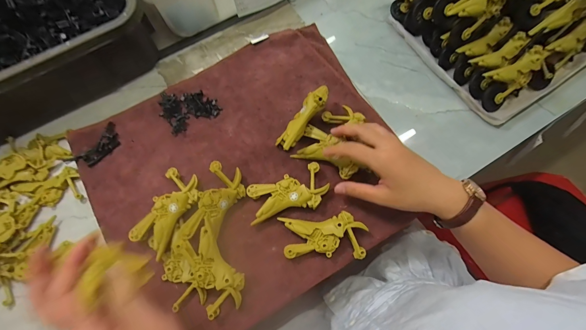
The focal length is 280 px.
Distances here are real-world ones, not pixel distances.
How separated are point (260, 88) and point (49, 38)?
32.3cm

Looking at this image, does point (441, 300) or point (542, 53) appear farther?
point (542, 53)

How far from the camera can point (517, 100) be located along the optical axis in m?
0.406

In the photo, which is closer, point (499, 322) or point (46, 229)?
point (499, 322)

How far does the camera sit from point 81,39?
1.066ft

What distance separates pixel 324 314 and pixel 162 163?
310 millimetres

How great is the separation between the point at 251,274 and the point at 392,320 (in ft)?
0.534

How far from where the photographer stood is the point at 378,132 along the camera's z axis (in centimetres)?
32.8

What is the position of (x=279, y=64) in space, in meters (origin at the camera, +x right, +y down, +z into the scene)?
(-0.021, -0.152, 0.429)

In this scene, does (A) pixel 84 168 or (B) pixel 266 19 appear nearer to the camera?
(A) pixel 84 168

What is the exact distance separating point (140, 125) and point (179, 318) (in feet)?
0.847

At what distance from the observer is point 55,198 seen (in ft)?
1.217

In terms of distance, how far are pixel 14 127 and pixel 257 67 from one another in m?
0.349

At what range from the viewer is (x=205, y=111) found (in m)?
0.403

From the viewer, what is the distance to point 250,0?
1.423 ft

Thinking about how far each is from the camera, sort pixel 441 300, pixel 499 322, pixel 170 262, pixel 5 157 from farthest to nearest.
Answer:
pixel 5 157 → pixel 170 262 → pixel 441 300 → pixel 499 322

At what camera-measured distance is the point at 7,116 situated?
15.15 inches

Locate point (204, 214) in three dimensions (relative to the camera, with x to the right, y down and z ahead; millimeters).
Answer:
(-106, 60, 340)

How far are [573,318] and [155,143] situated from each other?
443 millimetres

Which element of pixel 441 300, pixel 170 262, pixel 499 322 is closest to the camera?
pixel 499 322

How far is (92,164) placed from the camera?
0.381 metres

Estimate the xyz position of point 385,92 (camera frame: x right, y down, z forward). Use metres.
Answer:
(0.138, -0.108, 0.421)

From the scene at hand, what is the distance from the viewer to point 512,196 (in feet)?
2.160
